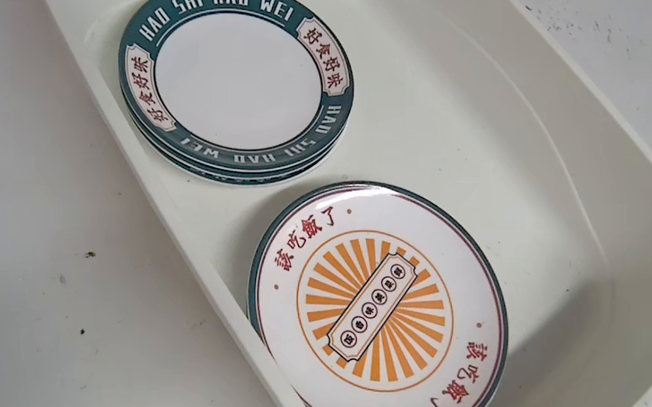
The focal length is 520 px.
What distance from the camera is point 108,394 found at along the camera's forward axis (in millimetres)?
300

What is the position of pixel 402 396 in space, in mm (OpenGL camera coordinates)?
(50, -119, -328)

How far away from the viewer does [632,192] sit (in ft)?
1.31

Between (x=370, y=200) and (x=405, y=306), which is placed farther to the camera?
(x=370, y=200)

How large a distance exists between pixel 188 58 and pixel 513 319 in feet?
1.04

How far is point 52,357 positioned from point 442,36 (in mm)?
398

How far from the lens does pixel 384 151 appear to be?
454mm

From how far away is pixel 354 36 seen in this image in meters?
0.52

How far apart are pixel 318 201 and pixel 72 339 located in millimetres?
186

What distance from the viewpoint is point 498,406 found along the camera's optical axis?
0.36m

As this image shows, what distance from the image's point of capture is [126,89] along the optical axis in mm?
381

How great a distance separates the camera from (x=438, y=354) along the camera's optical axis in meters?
0.35

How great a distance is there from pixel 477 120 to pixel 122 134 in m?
0.31

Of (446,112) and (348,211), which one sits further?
(446,112)

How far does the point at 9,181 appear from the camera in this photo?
35.9 cm

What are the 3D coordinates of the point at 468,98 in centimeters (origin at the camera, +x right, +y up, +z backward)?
(12.4, 8.3, -48.4)

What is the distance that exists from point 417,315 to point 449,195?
121 millimetres

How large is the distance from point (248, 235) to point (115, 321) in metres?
0.11

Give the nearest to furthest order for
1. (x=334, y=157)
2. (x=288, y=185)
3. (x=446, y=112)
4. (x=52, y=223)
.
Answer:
1. (x=52, y=223)
2. (x=288, y=185)
3. (x=334, y=157)
4. (x=446, y=112)

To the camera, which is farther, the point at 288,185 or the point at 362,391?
the point at 288,185

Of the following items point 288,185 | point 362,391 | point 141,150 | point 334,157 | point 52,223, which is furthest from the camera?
point 334,157

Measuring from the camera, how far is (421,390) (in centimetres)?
33.4

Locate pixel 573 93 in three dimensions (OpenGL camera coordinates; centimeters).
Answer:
(18.7, 7.4, -42.0)
